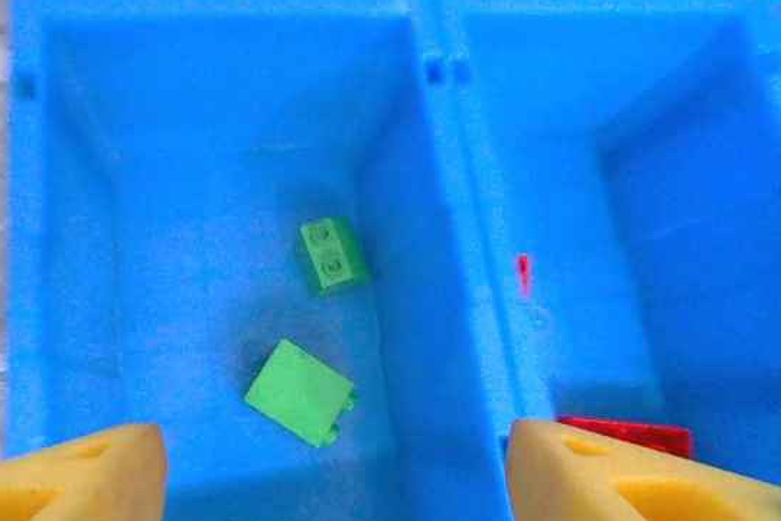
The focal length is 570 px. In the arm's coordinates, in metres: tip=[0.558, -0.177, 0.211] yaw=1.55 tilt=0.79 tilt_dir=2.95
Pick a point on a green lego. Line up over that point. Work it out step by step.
Green lego: pixel (295, 390)
Where the gripper would land: (265, 439)
Gap right in the picture: about 0.011 m
Gap up in the picture: about 0.021 m
Picture right, in the arm's axes = (cos(yaw), sin(yaw)) = (cos(1.55), sin(1.55)) = (0.021, 1.000)
Picture up, in the arm's axes = (-sin(yaw), cos(yaw)) = (-1.000, 0.021)
Move = gap right * picture right + gap up * picture up = 0.011 * (0.021, 1.000) + 0.021 * (-1.000, 0.021) = (-0.021, 0.011) m
New position = tip + move = (0.558, -0.177) + (-0.021, 0.011) = (0.537, -0.166) m
Distance to move = sqrt((-0.021)^2 + 0.011^2) = 0.024 m
Lined up to begin with (within 0.02 m)? 0.024 >= 0.02, so no
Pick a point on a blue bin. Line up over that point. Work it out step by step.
Blue bin: pixel (589, 134)
Where the gripper would land: (265, 439)
Gap right in the picture: about 0.187 m
Gap up in the picture: about 0.174 m
Picture right, in the arm's axes = (cos(yaw), sin(yaw)) = (cos(1.55), sin(1.55)) = (0.021, 1.000)
Picture up, in the arm's axes = (-sin(yaw), cos(yaw)) = (-1.000, 0.021)
Move = gap right * picture right + gap up * picture up = 0.187 * (0.021, 1.000) + 0.174 * (-1.000, 0.021) = (-0.170, 0.191) m
New position = tip + move = (0.558, -0.177) + (-0.170, 0.191) = (0.388, 0.014) m
Distance to move = sqrt((-0.170)^2 + 0.191^2) = 0.256 m
Lined up to begin with (within 0.02 m)? 0.256 >= 0.02, so no
